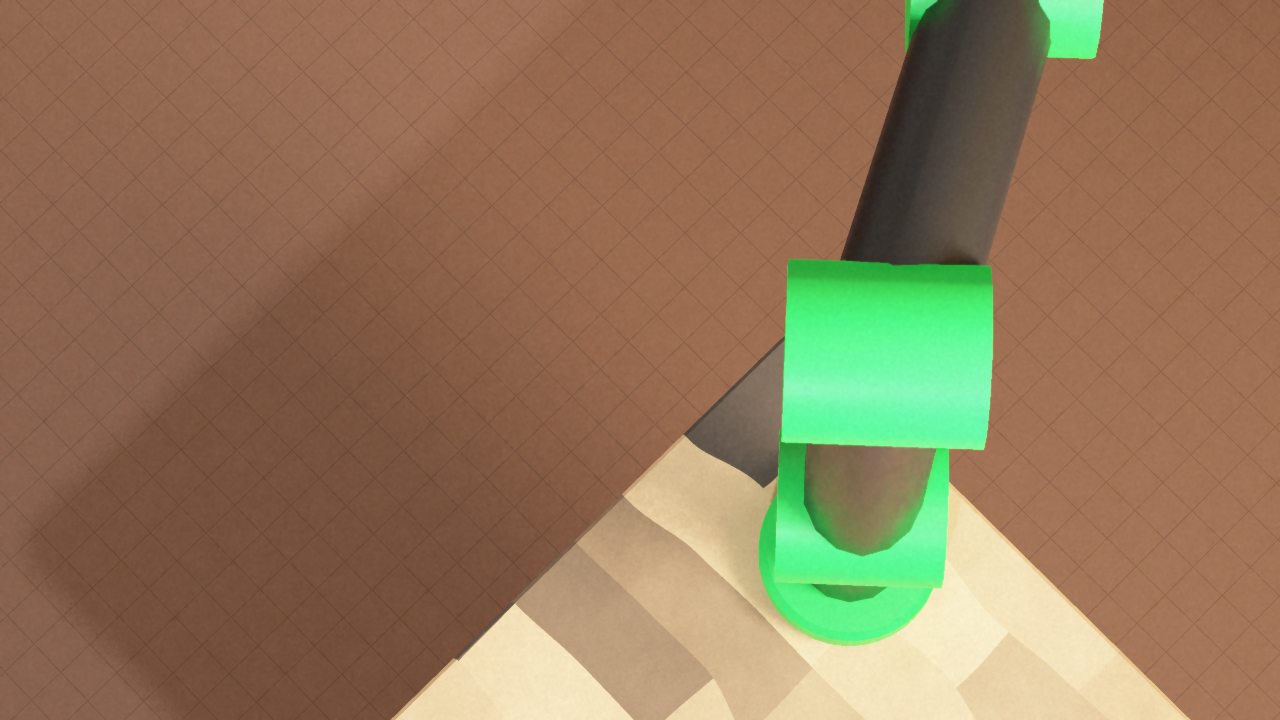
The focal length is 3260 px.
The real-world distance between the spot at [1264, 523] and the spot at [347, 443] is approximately 0.66 metres.
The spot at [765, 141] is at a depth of 2.39 metres.
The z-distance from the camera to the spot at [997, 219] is 1.24 metres.
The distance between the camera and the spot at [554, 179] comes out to 2.39 metres.
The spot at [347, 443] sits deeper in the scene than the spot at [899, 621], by 0.76 metres.
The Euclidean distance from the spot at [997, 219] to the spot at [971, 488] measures 1.11 metres.
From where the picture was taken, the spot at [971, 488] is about 2.34 metres away.
